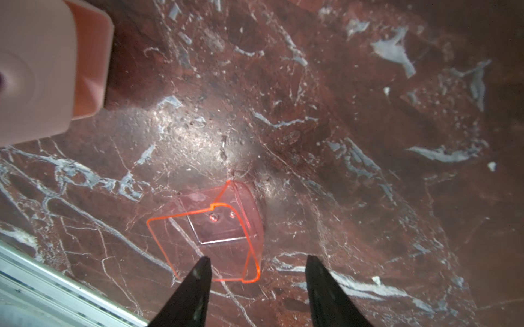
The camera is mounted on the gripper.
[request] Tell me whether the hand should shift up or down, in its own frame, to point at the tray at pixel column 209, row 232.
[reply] Down
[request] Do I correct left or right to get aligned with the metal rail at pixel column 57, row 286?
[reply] Left
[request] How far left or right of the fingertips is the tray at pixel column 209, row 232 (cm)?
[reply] 3.9 cm left
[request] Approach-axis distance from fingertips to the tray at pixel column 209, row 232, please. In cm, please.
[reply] 4.4 cm
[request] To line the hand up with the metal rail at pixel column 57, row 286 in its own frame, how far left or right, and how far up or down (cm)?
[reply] 21.6 cm left, 11.3 cm down
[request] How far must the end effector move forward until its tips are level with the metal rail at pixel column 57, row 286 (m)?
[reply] 0.056 m
